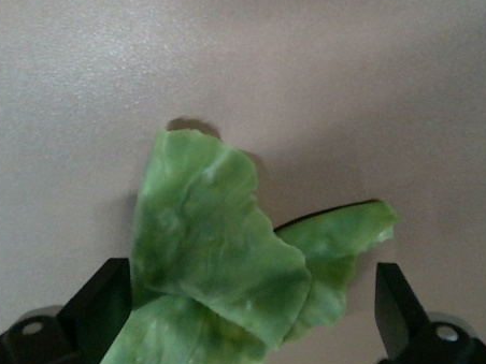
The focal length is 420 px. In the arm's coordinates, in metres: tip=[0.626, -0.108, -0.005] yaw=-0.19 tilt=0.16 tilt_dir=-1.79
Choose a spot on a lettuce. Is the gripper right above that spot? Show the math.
Lettuce: pixel (222, 264)
Spot straight below the gripper: (253, 282)
Gap right in the image ≈ -0.008 m
Gap up in the image ≈ 0.022 m
Image right, in the arm's axes = (cos(yaw), sin(yaw)) = (cos(-0.19), sin(-0.19)) = (0.982, -0.189)
Image up, in the arm's axes = (-sin(yaw), cos(yaw)) = (0.189, 0.982)
Move = gap right × image right + gap up × image up = -0.008 × (0.982, -0.189) + 0.022 × (0.189, 0.982) = (-0.004, 0.023) m
New position = tip + move = (0.626, -0.108) + (-0.004, 0.023) = (0.622, -0.085) m
Distance to move = √((-0.004)² + 0.023²) = 0.023 m
Lined up (within 0.02 m)? 0.023 ≥ 0.02, so no
